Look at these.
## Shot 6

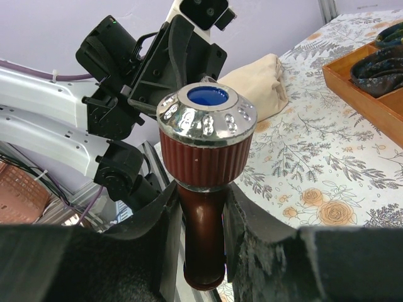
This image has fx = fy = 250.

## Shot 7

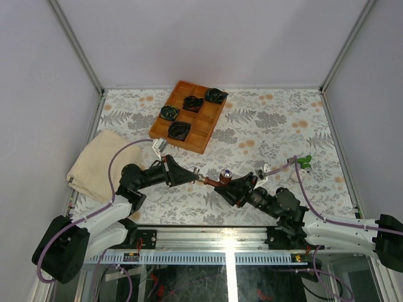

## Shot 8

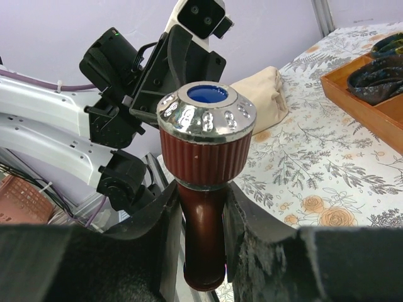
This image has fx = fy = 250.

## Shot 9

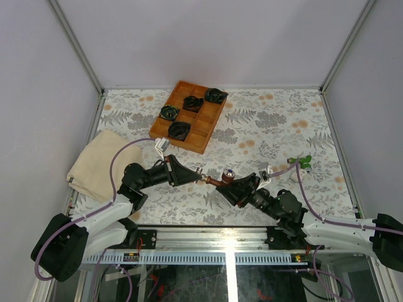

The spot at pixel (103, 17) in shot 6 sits 61 cm from the camera.
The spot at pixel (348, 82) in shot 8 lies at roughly 40 cm from the camera.
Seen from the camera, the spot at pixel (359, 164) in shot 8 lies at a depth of 36 cm.
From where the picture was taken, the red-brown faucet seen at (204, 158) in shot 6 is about 9 cm away.
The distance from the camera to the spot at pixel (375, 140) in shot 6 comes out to 36 cm.
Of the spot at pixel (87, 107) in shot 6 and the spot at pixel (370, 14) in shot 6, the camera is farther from the spot at pixel (370, 14) in shot 6.
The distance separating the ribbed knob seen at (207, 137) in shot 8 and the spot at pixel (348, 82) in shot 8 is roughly 41 cm.
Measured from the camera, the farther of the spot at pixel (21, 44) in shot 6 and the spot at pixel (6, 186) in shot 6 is the spot at pixel (6, 186) in shot 6.
